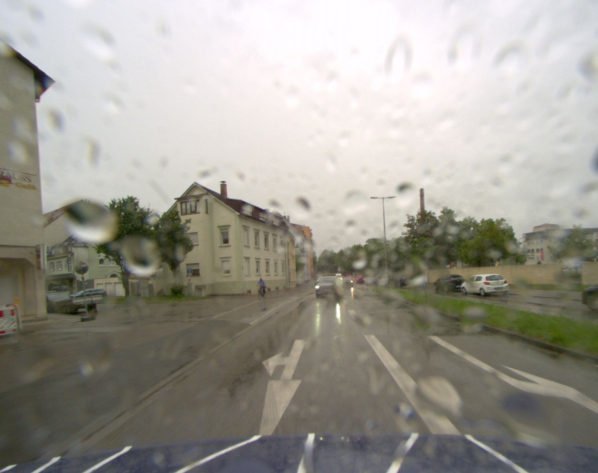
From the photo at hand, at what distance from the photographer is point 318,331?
8983 millimetres

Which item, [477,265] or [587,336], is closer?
[587,336]

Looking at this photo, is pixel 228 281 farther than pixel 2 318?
Yes

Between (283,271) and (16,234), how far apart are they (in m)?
31.8

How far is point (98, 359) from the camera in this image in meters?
6.64

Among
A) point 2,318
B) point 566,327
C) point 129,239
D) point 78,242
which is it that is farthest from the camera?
point 78,242

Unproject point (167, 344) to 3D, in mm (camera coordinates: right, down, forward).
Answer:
(-3496, 2891, 7992)

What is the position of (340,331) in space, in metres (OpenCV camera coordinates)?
(1.24, 2.80, 8.63)

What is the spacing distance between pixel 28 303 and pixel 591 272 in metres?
37.7

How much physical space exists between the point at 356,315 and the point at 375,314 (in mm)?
827

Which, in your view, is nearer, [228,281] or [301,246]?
[228,281]

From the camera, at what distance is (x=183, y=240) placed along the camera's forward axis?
28.5 meters

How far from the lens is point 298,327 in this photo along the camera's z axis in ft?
33.1

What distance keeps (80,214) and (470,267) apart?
70.9m

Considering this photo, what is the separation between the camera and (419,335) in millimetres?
7764

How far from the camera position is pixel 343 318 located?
11490 mm

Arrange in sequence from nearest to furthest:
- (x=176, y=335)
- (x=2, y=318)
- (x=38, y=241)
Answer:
(x=176, y=335) → (x=2, y=318) → (x=38, y=241)

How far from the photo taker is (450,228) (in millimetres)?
55442

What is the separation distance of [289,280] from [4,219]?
34.6 m

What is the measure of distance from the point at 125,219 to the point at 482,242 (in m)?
37.5

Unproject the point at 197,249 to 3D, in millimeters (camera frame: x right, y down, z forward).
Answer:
(-11166, 1625, 34532)

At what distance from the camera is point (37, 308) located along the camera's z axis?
15342 millimetres

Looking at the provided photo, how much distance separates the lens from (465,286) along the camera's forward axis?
22.1 meters
